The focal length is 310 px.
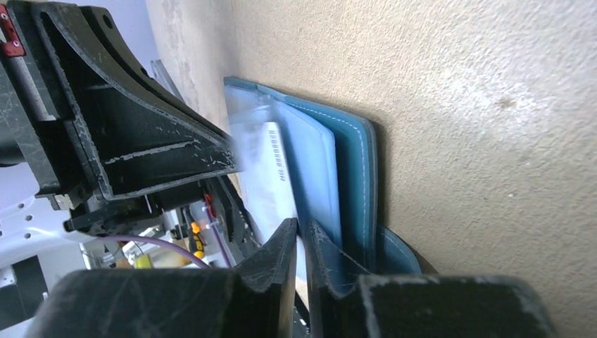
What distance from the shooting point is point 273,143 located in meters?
0.147

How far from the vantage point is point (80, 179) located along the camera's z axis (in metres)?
0.164

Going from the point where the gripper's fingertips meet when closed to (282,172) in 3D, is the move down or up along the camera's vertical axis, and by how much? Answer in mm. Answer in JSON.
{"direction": "up", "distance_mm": 27}

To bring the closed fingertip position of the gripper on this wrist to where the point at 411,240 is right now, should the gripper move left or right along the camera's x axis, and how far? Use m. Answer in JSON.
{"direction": "right", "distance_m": 0.038}

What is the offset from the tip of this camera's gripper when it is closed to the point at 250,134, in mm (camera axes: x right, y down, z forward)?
(-26, -47, 13)

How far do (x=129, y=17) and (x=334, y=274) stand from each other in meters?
0.601

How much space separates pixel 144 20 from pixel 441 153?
59.4 cm

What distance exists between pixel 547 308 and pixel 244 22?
0.174m

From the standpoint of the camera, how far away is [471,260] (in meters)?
0.084

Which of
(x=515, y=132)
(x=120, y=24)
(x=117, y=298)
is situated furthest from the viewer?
(x=120, y=24)

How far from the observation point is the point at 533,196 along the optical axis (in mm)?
64

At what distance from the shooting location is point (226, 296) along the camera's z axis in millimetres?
32

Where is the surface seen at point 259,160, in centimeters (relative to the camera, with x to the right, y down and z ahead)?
(-2.4, -0.7, 16.3)

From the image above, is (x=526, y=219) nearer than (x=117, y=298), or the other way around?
(x=117, y=298)

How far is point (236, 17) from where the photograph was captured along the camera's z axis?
175 mm

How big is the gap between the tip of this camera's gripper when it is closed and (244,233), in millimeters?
191

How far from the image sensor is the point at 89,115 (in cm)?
15.6

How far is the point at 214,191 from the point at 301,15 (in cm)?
27.7

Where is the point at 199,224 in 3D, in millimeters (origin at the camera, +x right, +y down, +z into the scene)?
(-244, 119, 712)

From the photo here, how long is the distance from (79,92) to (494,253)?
18.6cm

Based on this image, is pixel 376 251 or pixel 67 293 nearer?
pixel 67 293

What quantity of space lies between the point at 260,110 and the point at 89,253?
1181 millimetres

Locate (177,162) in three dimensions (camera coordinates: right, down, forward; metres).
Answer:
(-0.077, -0.007, 0.185)

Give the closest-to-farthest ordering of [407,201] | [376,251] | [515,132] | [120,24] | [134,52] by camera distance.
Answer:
[515,132]
[407,201]
[376,251]
[120,24]
[134,52]

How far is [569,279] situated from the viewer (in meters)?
0.063

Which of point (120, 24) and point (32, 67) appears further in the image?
point (120, 24)

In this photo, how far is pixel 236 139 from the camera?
171 millimetres
